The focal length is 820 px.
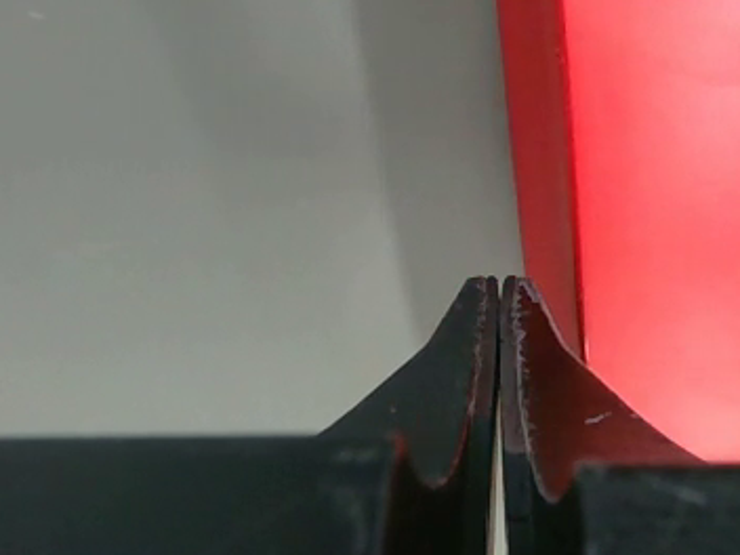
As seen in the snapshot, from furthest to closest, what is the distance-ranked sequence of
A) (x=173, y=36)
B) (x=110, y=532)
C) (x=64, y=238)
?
(x=64, y=238) > (x=173, y=36) > (x=110, y=532)

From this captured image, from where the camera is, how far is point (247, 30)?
165mm

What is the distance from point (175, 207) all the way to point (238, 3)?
0.05 metres

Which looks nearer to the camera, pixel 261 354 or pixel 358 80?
pixel 358 80

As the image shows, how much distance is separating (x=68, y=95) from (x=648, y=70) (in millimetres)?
114

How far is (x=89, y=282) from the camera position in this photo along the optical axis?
193 mm

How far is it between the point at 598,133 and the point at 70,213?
0.12 metres

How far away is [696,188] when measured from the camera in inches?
5.18

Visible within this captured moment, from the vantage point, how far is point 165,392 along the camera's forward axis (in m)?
0.21

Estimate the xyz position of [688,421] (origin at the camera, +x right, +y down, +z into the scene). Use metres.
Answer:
(0.060, 0.027, 0.150)

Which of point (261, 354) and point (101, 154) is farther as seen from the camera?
point (261, 354)

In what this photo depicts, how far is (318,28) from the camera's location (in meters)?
0.17

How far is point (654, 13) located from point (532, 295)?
0.05 metres

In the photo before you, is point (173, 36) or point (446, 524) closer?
point (446, 524)

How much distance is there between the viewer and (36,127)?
173mm

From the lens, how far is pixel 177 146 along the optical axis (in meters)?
0.18

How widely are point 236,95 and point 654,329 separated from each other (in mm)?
95

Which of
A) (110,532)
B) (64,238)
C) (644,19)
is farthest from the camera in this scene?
(64,238)

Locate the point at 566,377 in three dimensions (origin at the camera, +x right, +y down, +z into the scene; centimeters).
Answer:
(2.3, 1.2, 9.7)

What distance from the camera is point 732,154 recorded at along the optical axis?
130mm

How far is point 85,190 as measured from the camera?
0.595ft

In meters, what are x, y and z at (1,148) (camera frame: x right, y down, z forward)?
(-0.073, -0.026, 0.175)

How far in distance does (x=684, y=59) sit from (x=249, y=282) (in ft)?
0.37
